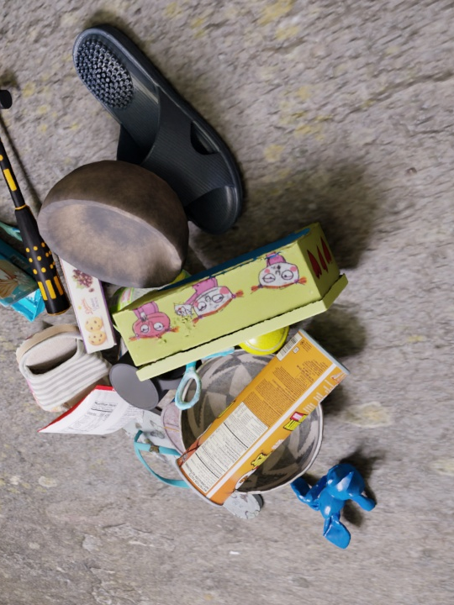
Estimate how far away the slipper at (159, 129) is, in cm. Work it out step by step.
Opposite edges: (74, 42), (238, 219)
Real size across the line of sight ≈ 25.7 cm
Size in the image = √((238 - 74)² + (219 - 42)²) = 241 px
Focal length ≈ 770 px
Depth = focal length × real size / size in the image = 770 × 25.7 / 241 = 82.1 cm
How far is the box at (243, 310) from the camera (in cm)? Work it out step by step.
Opposite edges: (127, 349), (335, 261)
Real size across the line of sight ≈ 23.8 cm
Size in the image = √((335 - 127)² + (349 - 261)²) = 226 px
Depth = focal length × real size / size in the image = 770 × 23.8 / 226 = 81.1 cm
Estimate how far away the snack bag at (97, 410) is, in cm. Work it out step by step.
Opposite edges: (39, 431), (143, 412)
Real size across the line of sight ≈ 15.6 cm
Size in the image = √((143 - 39)² + (431 - 412)²) = 106 px
Depth = focal length × real size / size in the image = 770 × 15.6 / 106 = 113.3 cm
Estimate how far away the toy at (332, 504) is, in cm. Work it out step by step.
Opposite edges: (298, 477), (346, 548)
Real size across the line of sight ≈ 11.1 cm
Size in the image = √((346 - 298)² + (548 - 477)²) = 86 px
Depth = focal length × real size / size in the image = 770 × 11.1 / 86 = 99.4 cm
